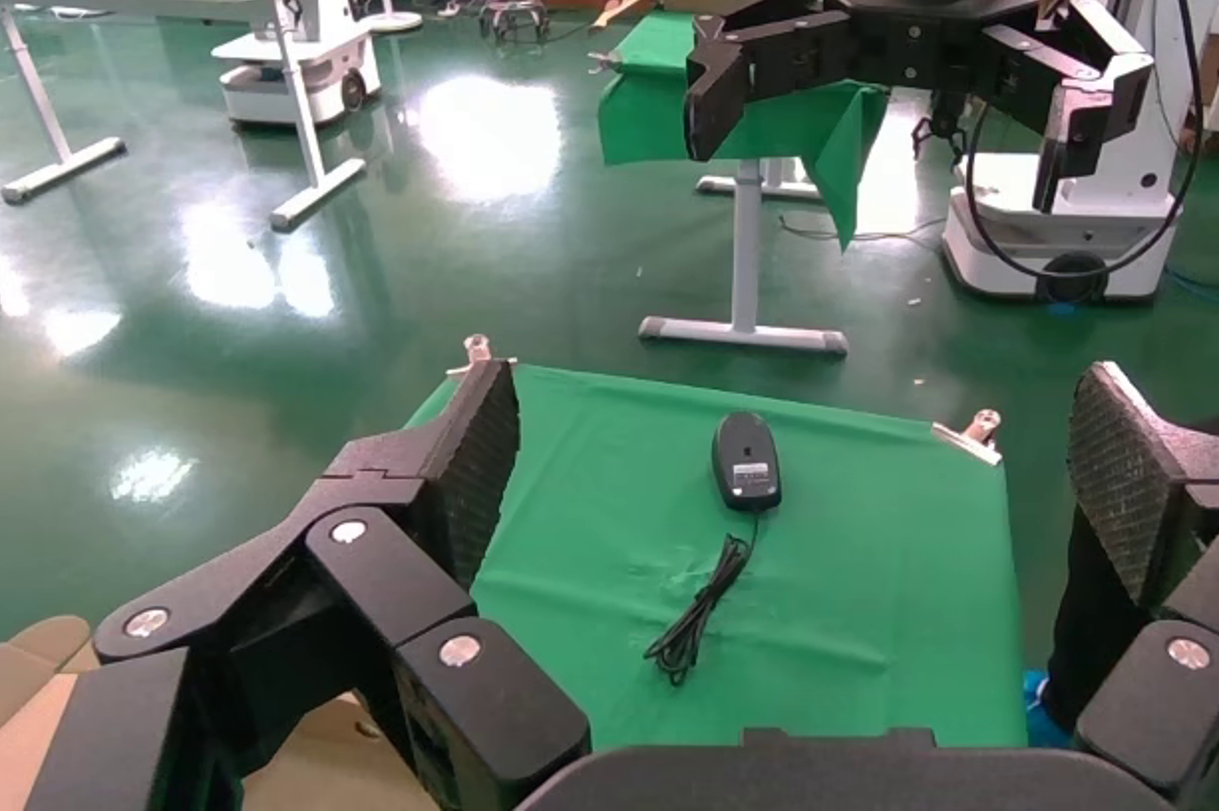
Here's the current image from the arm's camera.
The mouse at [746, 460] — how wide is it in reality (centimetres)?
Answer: About 7.2 centimetres.
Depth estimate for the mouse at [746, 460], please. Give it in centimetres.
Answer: Approximately 94.5 centimetres.
